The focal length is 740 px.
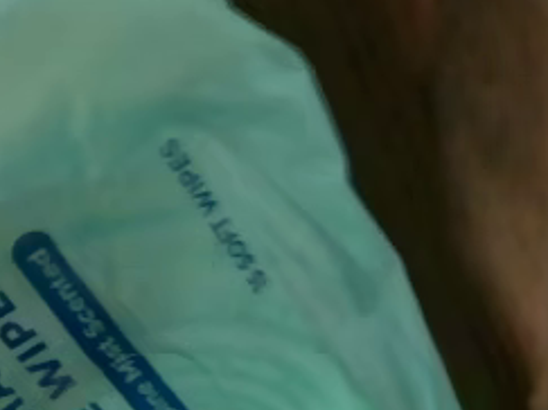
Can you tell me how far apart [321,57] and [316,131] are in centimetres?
2.0

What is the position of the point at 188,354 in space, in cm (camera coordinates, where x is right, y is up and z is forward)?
(-1.0, -1.8, 8.6)

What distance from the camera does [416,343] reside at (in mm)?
106

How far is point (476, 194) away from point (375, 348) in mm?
31

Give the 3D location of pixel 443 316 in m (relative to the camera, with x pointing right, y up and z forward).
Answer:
(0.028, -0.019, 0.130)

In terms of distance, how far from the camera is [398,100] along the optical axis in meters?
0.10

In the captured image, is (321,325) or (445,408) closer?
(321,325)

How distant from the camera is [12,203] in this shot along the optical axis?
7.5cm

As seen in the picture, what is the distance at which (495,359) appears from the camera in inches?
5.39

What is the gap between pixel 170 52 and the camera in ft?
0.25

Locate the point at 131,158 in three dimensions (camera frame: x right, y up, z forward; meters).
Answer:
(-0.015, 0.005, 0.077)

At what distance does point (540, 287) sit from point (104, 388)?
0.255 feet

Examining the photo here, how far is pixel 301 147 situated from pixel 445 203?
4.1 cm

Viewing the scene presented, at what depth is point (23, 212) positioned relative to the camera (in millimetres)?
75

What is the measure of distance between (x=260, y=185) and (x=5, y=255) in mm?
29

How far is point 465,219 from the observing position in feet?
0.39

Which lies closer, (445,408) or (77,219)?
(77,219)

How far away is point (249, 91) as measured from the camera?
0.257ft

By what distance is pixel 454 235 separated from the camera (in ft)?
0.39

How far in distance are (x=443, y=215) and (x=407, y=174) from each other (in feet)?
0.03
